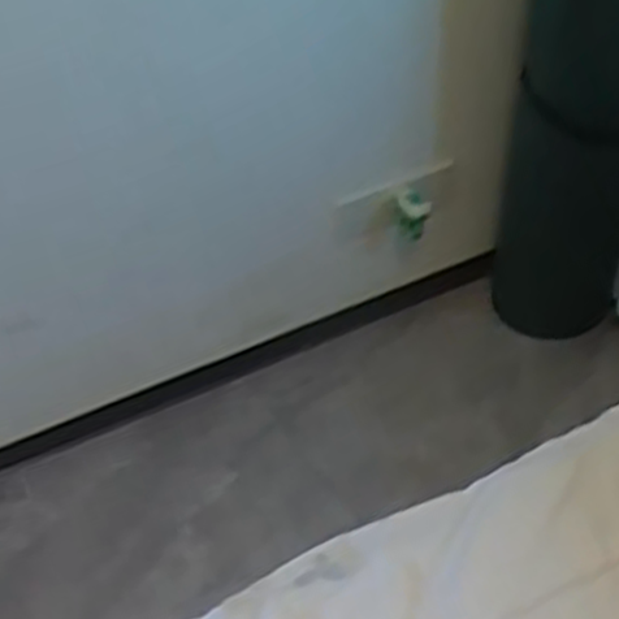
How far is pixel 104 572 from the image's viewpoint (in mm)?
1564

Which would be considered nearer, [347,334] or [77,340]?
[77,340]

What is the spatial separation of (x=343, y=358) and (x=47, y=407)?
573 mm

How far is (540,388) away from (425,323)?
266 mm

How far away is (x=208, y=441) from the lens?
1.76m

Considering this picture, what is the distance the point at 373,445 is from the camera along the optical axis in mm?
1840

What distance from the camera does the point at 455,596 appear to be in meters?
0.92

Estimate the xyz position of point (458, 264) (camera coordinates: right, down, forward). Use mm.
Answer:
(306, -92, 2050)

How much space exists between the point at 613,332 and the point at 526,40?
2.084ft

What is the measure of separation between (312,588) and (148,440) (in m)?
0.86

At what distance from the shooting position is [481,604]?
91.3 centimetres

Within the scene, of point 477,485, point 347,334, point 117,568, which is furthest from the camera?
point 347,334

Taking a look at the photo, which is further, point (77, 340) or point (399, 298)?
point (399, 298)

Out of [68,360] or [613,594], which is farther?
[68,360]

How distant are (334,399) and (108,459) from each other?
1.438ft

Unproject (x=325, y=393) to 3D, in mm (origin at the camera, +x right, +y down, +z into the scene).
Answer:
(31, 160, 1911)

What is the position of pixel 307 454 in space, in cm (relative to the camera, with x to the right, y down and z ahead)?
(-0.3, 25.6, 177.3)

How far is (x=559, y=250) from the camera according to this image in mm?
1983

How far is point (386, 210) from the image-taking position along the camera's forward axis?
1859mm

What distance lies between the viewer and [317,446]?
1801 millimetres

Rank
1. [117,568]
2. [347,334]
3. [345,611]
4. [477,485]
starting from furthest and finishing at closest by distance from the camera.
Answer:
[347,334] > [117,568] > [477,485] > [345,611]

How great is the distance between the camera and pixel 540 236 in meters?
1.99

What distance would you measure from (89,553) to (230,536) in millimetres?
223
